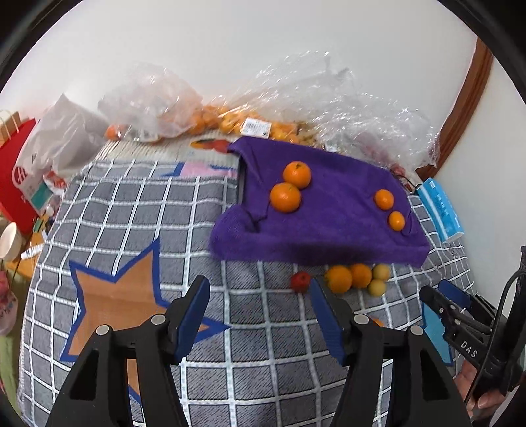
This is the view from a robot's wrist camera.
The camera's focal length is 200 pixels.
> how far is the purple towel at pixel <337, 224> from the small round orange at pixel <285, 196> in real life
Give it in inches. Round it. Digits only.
4
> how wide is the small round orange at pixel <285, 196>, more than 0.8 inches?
Yes
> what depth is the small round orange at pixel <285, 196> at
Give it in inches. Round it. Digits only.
10
